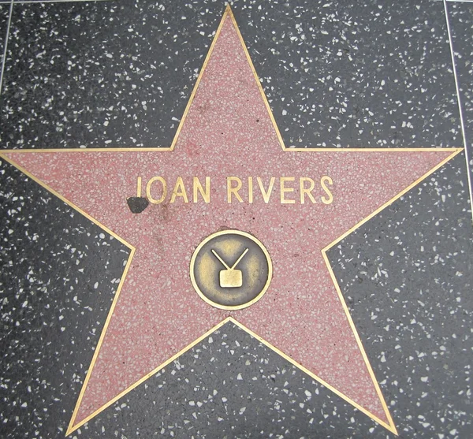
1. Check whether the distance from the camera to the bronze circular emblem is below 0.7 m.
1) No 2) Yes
1)
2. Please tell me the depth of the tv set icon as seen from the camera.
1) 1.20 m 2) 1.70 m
1)
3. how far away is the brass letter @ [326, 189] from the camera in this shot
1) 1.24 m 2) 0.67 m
1)
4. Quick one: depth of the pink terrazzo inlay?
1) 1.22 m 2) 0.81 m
1)
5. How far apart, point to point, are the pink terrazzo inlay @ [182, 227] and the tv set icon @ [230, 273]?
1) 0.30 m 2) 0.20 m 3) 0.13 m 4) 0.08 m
3)
